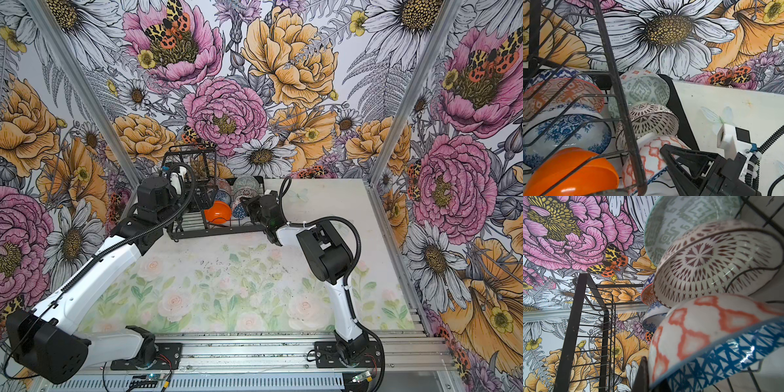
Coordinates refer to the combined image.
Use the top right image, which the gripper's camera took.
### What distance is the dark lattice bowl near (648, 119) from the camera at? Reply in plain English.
0.386 m, roughly.

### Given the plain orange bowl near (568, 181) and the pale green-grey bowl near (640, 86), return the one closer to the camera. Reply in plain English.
The plain orange bowl is nearer the lens.

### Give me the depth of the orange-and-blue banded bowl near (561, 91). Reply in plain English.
Estimated at 0.354 m.

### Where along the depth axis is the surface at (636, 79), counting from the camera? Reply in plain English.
About 0.424 m from the camera.

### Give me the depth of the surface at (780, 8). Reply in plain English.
The camera is 0.515 m from the surface at (780, 8).

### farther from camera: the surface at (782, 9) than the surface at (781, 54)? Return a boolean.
false

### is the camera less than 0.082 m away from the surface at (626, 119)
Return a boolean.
false

